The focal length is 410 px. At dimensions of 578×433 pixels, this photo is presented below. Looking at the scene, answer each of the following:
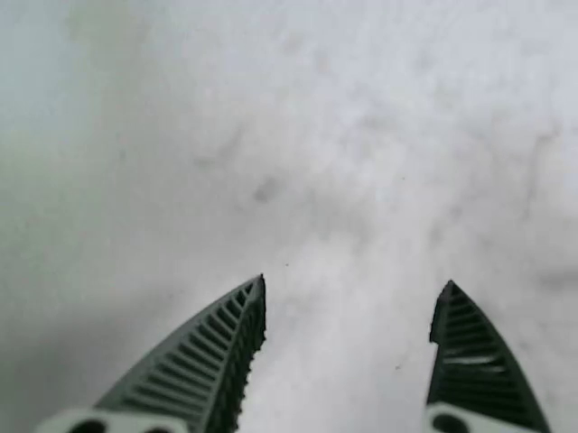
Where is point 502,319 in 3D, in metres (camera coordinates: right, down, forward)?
(0.078, 0.038, 0.145)

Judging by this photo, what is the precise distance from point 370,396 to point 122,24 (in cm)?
16.1

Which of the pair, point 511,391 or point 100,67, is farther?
point 100,67

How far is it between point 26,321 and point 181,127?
89 millimetres

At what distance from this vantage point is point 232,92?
14.9 centimetres

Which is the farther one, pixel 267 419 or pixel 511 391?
pixel 267 419

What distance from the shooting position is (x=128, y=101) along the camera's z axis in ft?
0.492

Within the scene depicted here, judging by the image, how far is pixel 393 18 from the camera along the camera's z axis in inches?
5.81

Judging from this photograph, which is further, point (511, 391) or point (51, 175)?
point (51, 175)

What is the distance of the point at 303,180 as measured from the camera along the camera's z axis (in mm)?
148

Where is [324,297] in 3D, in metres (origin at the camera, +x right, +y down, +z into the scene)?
(0.016, 0.031, 0.147)

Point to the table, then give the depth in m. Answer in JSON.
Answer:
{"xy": [271, 134], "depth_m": 0.148}

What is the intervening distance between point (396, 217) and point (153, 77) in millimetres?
101

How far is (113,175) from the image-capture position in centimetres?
14.9

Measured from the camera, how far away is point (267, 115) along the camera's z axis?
0.487ft

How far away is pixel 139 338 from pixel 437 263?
0.359 feet

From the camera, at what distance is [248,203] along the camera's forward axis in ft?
0.486

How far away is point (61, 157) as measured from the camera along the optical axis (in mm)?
150
